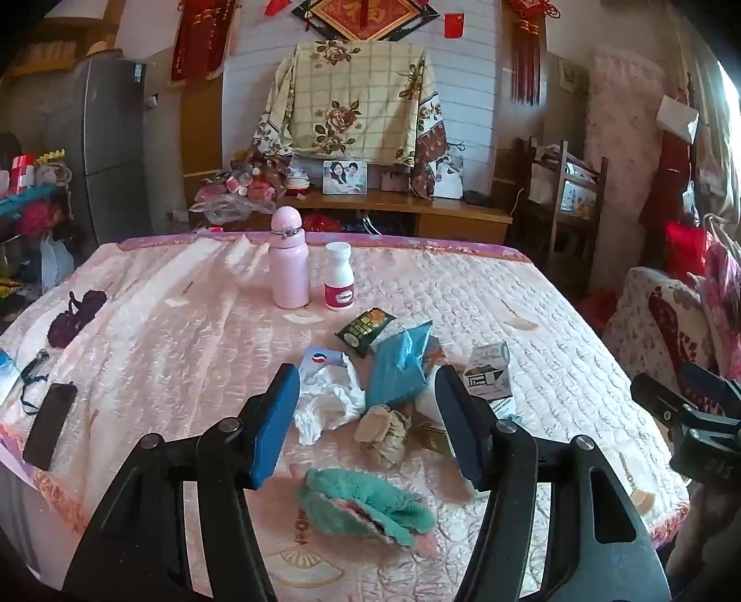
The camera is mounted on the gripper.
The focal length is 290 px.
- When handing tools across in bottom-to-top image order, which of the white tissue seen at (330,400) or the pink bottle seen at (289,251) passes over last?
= the pink bottle
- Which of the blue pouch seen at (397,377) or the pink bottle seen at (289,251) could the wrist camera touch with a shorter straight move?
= the blue pouch
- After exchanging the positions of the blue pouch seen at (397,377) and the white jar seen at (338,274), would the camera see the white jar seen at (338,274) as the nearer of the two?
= yes
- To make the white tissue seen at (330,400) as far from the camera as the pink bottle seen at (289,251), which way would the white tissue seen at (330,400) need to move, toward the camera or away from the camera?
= away from the camera
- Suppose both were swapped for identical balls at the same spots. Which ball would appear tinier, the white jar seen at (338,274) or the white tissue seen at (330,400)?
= the white jar
